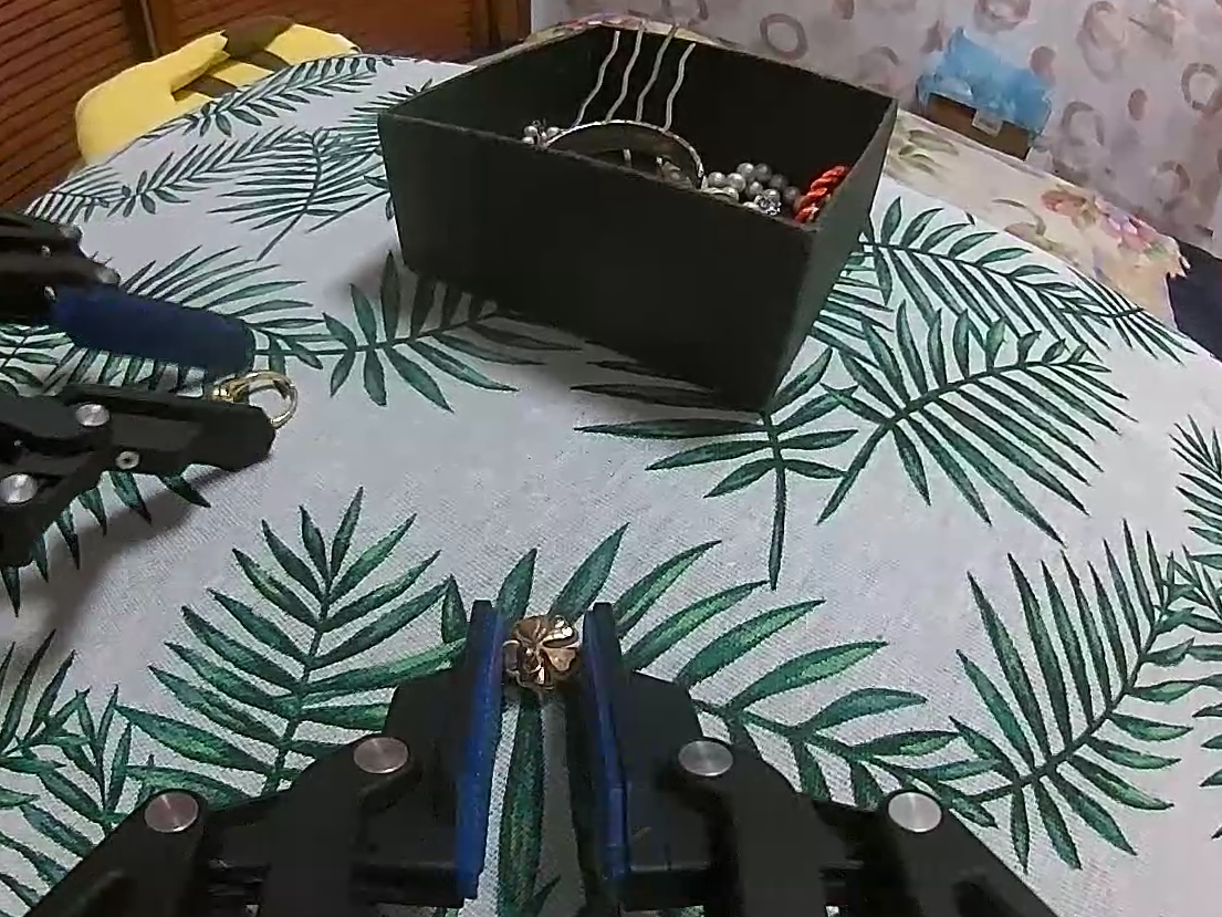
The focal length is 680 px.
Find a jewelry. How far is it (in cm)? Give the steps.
Pixel: (542, 647)
Edges: (540, 615), (540, 690)
Size in pixels = 690 − 615 = 75 px
Physical size ≈ 1.5 cm
Distance from the camera = focal length × physical size / size in pixels = 680 × 1.5 / 75 = 13.6 cm
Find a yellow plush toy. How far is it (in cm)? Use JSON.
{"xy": [148, 93], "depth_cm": 52.0}
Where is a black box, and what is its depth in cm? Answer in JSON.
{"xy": [708, 288], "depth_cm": 15.5}
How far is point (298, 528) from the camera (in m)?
0.153
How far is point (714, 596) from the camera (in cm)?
13.9
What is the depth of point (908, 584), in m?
0.138
